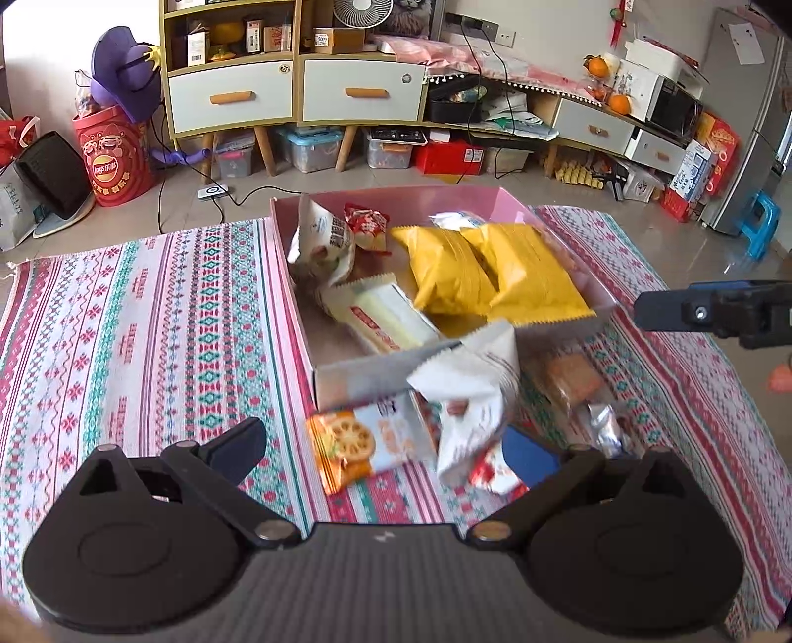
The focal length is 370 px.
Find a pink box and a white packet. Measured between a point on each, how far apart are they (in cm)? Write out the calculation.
Pink box: pixel (347, 376), depth ≈ 20.5 cm
White packet: pixel (322, 242), depth ≈ 25.1 cm
Difference across the image ≈ 9.2 cm
Depth difference = 25.1 − 20.5 = 4.6 cm
Total distance = √(difference across the image² + depth difference²) = √(9.2² + 4.6²) = 10.3 cm
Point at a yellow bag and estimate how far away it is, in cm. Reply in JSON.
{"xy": [537, 291], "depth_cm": 23.1}
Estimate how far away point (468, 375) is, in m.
0.192
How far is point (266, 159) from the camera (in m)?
1.040
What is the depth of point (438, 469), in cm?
19.2
